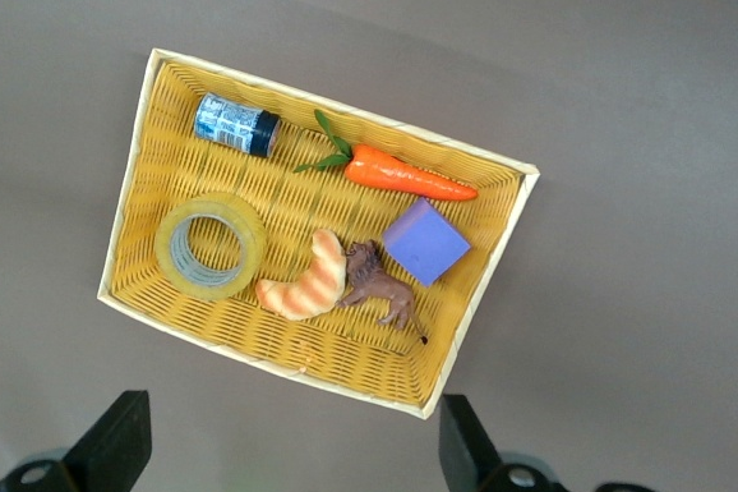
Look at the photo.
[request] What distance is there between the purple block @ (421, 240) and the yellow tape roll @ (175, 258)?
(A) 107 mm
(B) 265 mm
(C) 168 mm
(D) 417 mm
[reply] (B) 265 mm
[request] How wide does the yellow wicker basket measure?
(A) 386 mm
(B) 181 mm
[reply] (A) 386 mm
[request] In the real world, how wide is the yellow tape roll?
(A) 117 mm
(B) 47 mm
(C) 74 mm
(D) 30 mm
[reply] (A) 117 mm
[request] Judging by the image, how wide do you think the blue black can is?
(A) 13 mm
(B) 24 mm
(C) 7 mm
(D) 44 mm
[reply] (D) 44 mm
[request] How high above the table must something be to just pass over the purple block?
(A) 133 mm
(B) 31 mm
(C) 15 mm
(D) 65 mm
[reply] (D) 65 mm
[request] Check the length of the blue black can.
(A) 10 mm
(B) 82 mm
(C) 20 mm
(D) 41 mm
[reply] (B) 82 mm
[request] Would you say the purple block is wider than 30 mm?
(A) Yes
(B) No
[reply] (A) Yes
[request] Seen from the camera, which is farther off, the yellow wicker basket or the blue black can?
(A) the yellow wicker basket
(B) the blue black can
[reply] (A) the yellow wicker basket
